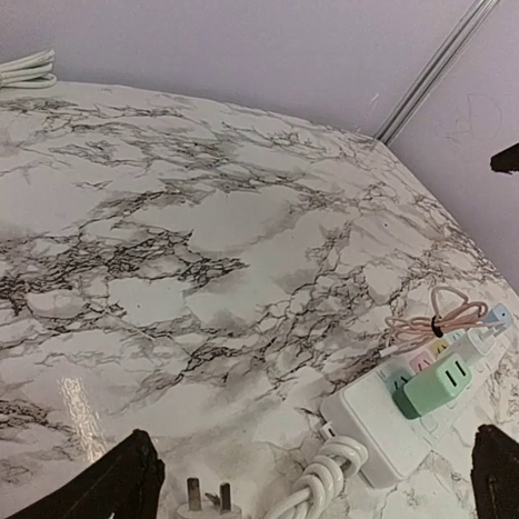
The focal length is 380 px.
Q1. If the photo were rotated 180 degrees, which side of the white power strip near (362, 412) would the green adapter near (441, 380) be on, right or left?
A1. left

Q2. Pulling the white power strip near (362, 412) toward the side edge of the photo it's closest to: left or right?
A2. right

